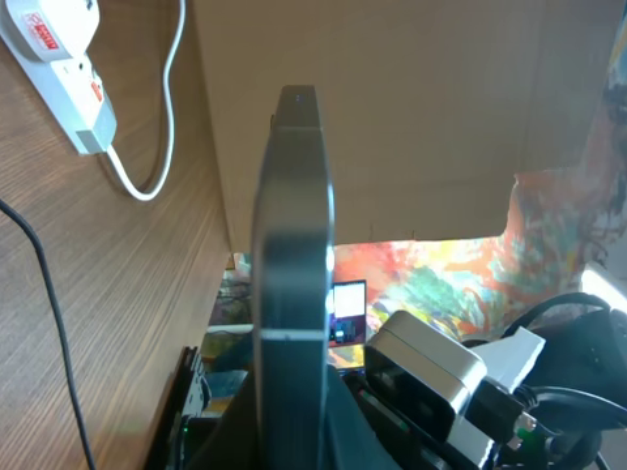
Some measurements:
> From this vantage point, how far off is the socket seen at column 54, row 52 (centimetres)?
28.2 centimetres
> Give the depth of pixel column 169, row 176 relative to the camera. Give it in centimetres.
61.2 centimetres
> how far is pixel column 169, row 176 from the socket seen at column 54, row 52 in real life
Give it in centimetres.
33.4 centimetres
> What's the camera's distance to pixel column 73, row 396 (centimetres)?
35.0 centimetres
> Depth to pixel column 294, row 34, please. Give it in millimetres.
785 millimetres
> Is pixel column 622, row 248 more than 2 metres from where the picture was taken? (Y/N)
Y
